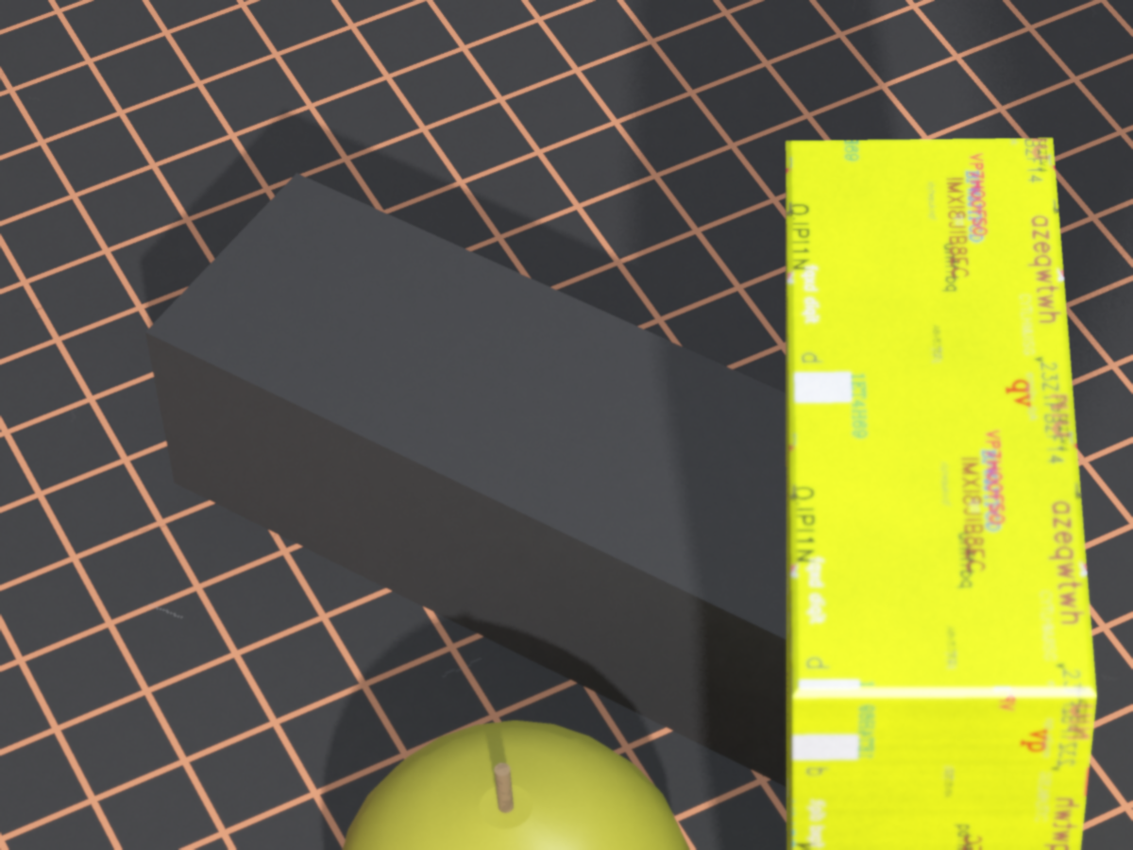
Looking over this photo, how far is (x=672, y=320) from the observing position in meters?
0.738

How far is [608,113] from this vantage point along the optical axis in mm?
777

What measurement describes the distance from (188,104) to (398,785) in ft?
0.732

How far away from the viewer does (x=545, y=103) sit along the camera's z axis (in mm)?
780

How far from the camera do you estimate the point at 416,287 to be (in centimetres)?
68.8

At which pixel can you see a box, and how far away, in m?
(932, 502), 0.491 m

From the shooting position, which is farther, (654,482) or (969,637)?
(654,482)

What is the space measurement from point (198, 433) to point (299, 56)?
12.4 cm

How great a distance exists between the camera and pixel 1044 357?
0.507 metres

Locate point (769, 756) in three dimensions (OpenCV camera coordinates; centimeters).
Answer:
(3.6, 5.9, 66.0)

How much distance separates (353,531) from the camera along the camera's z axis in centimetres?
69.0

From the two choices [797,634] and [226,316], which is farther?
[226,316]

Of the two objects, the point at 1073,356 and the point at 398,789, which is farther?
the point at 1073,356

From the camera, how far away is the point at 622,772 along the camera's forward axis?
0.609 meters

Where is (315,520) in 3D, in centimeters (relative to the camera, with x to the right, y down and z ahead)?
(-4.7, 1.8, 69.5)

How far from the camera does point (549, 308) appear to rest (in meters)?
0.683

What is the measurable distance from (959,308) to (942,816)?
7.1 cm

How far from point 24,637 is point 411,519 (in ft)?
0.256
